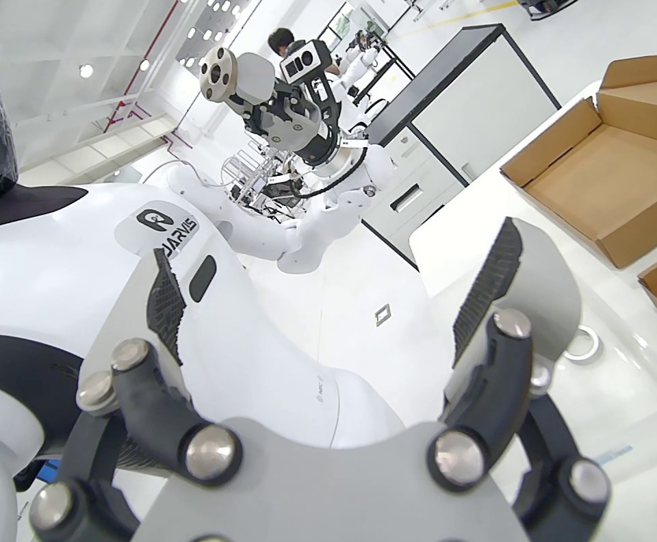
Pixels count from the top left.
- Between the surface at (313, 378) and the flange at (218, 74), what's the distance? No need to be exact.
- 0.40m
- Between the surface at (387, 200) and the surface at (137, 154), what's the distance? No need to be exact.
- 5.42m
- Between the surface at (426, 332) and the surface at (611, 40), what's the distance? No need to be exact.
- 2.25m
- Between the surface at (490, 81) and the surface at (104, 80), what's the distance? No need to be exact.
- 5.68m
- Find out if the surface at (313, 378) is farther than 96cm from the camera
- No
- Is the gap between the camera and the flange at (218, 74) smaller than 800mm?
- Yes
